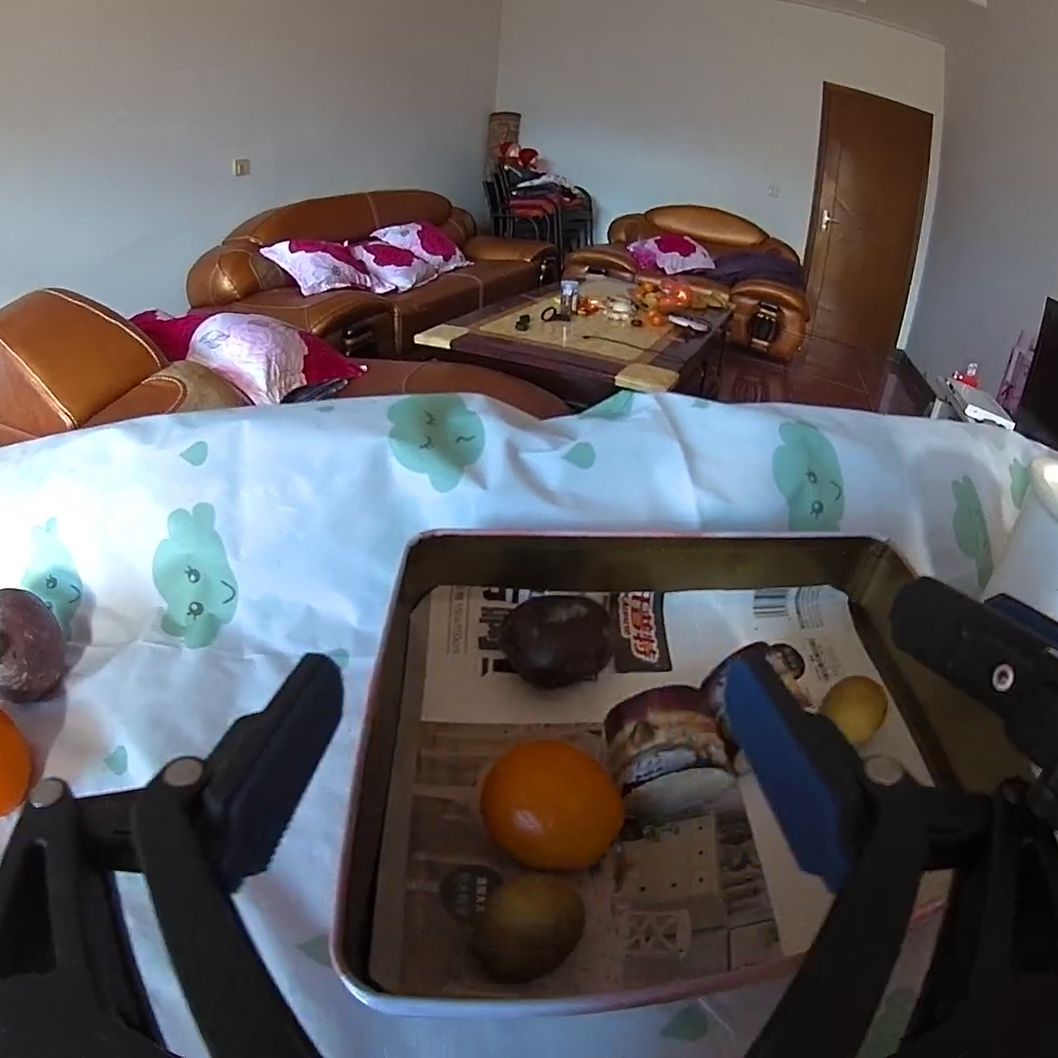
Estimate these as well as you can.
Q1. Looking at the small dark fruit seen at (x=554, y=642), how wide is it?
A1. Approximately 3.7 cm

Q2. What is the distance between the small dark fruit seen at (x=554, y=642) and the metal tray seen at (x=960, y=737), measured point to point?
A2. Approximately 15.9 cm

Q3. What depth would a depth sensor at the camera report for the small dark fruit seen at (x=554, y=642)?
A3. Approximately 17.4 cm

Q4. Where along the depth axis is the small yellow fruit seen at (x=857, y=705), counting from the camera?
A4. Approximately 15.7 cm

